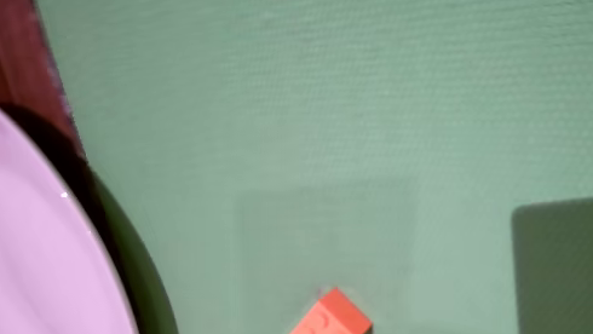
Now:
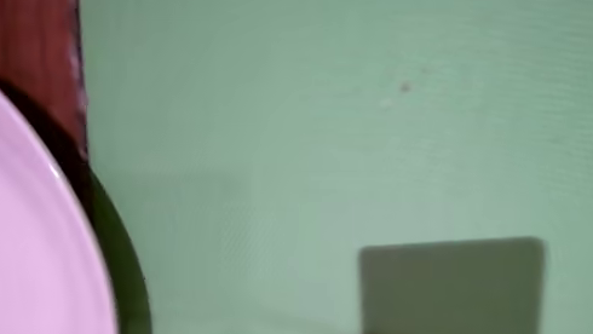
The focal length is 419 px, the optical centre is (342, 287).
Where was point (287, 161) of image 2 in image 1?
[213, 104]
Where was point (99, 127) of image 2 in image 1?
[84, 126]
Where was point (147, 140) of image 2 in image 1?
[115, 126]
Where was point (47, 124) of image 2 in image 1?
[55, 136]
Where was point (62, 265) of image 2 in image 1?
[91, 258]
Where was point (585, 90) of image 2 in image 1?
out of view
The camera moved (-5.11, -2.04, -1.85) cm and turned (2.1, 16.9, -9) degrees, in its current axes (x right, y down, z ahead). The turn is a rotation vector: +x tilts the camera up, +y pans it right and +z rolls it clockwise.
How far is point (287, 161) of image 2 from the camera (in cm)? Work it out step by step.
Match in image 1: (213, 104)
Lens distortion: small
With the camera's turn undone = (213, 104) rotated by (-2.1, -16.9, 9) degrees = (99, 68)
Shift in x = 99 - 287 = -188 px
Pixels from centre = 99 - 342 = -243 px
Depth = (focal length · move right - pixels from centre · move ahead) / shift = (419 · (-5.11) - (-243) · (-1.85)) / (-188) = (-2141.09 - 449.55) / (-188) = -2590.64 / (-188) = 13.8 cm
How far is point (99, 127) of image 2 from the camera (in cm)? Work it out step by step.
Match in image 1: (84, 126)
Lens distortion: small
With the camera's turn undone = (84, 126) rotated by (-2.1, -16.9, 9) degrees = (-85, 44)
Shift in x = -85 - 99 = -184 px
Pixels from centre = -85 - 342 = -427 px
Depth = (focal length · move right - pixels from centre · move ahead) / shift = (419 · (-5.11) - (-427) · (-1.85)) / (-184) = (-2141.09 - 789.95) / (-184) = -2931.04 / (-184) = 15.9 cm
